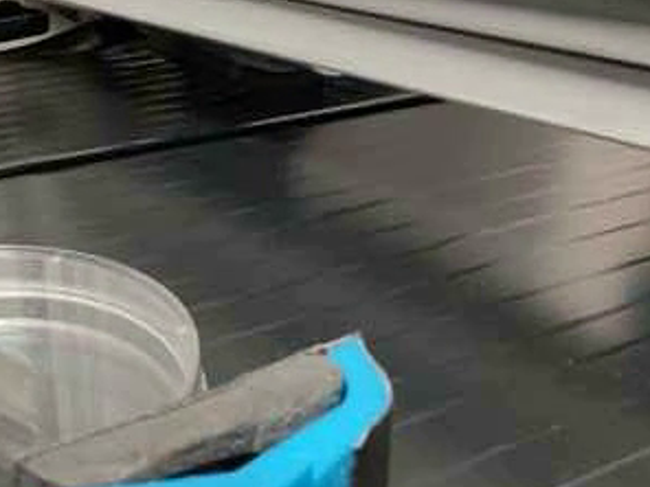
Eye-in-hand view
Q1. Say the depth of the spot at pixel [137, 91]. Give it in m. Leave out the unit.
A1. 0.427

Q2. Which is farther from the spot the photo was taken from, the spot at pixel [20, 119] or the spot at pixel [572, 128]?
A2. spot at pixel [20, 119]

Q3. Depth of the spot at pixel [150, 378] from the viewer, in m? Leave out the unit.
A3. 0.204

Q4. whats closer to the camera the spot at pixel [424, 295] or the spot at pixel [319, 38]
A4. spot at pixel [424, 295]

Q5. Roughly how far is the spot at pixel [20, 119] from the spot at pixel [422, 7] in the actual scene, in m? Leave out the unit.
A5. 0.180

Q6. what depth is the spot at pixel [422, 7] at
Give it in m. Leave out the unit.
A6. 0.287

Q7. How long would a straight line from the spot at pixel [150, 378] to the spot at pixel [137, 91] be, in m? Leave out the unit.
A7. 0.247

